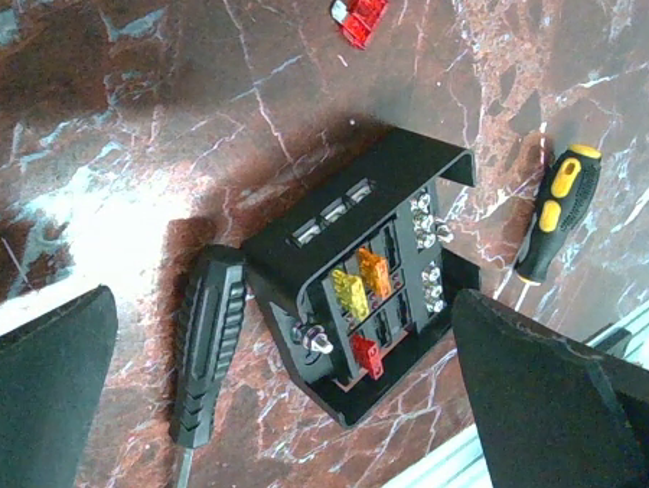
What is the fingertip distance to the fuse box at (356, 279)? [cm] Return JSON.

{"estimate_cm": 4.7}

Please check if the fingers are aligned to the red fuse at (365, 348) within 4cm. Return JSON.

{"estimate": false}

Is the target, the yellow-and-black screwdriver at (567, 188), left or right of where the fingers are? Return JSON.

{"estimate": "right"}

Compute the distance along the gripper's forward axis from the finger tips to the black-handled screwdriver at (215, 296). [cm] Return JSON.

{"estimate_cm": 1.2}

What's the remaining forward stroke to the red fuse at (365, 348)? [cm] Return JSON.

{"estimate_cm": 1.7}

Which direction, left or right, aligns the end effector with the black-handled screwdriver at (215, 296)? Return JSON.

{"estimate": "left"}

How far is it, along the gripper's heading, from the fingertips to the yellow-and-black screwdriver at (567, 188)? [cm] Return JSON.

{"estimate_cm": 13.0}

